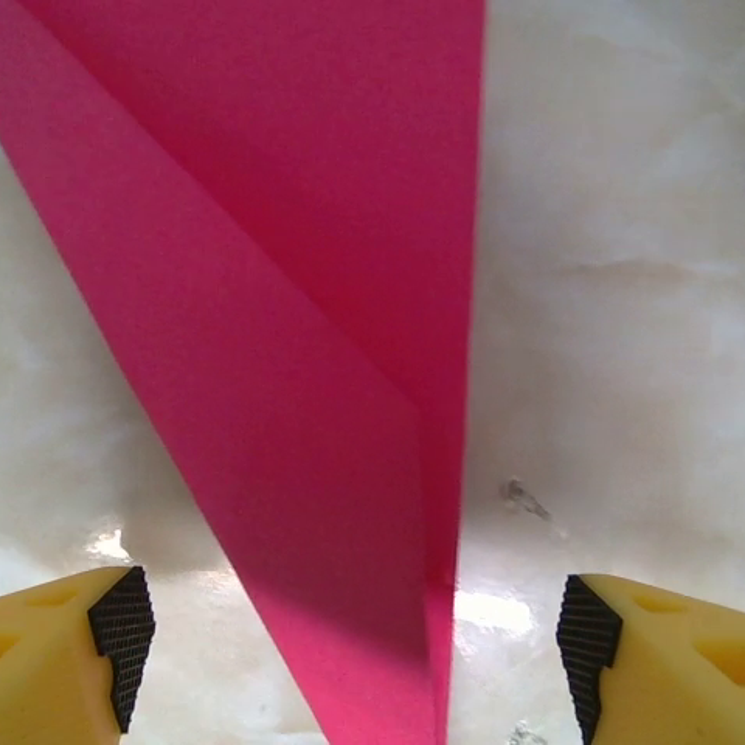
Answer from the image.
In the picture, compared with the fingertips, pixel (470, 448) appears higher.
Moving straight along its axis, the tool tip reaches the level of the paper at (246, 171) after 4 centimetres.
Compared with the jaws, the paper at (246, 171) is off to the left.
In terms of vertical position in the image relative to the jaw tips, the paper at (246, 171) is further up.
